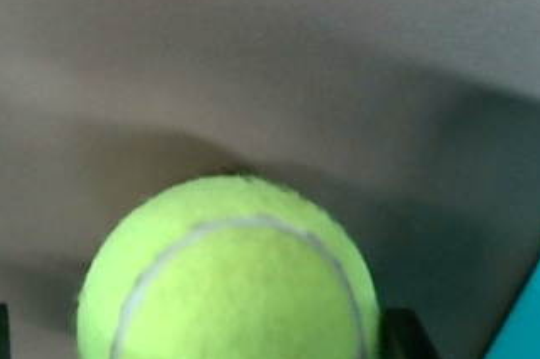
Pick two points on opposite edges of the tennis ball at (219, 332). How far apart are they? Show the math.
Actual span ≈ 6.3 cm
Edges: (78, 332), (377, 332)
Span in pixels = 377 - 78 = 299 px
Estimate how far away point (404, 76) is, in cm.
16.5
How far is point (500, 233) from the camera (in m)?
0.188
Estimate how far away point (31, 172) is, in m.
0.160
